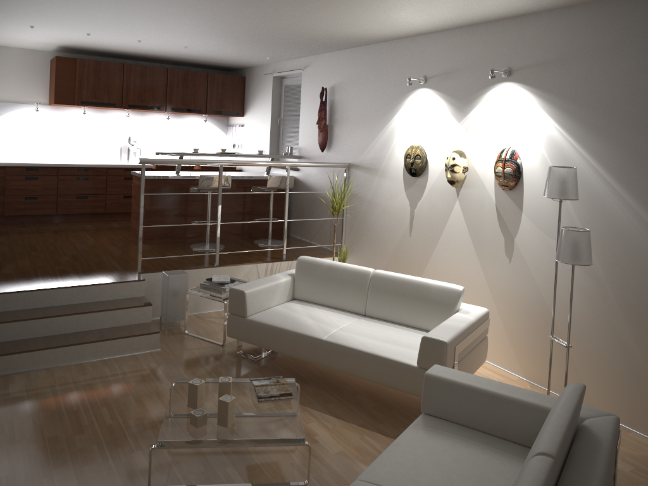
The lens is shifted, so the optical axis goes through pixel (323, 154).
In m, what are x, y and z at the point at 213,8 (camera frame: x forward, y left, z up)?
(4.63, 0.92, 1.22)

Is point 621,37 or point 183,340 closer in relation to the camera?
point 621,37

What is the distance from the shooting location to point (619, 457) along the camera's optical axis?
3.21 metres

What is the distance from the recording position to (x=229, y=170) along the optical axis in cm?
869

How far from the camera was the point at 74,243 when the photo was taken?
617 centimetres

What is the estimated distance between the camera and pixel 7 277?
4.70 metres

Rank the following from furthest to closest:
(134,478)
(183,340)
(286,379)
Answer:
(183,340), (286,379), (134,478)

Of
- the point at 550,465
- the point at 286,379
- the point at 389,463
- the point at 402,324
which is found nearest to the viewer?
the point at 550,465

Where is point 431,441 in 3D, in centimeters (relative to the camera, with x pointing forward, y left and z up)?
(255, -49, -132)

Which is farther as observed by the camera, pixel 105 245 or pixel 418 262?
pixel 105 245

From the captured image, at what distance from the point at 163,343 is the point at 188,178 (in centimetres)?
239

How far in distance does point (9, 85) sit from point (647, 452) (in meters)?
8.04

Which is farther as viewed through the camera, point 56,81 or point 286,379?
point 56,81

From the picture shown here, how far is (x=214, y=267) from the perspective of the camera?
5.47 meters

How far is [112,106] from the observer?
25.3ft

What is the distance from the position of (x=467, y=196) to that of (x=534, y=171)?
0.70 meters

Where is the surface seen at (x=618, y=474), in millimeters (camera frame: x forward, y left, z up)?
(3044, -1618, -1761)

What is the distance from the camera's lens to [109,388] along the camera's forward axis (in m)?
3.75

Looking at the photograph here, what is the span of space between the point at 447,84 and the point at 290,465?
333cm

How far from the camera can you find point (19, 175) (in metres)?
7.15

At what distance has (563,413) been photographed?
2161 mm

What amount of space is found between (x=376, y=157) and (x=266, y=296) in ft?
6.82

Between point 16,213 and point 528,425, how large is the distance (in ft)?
22.1
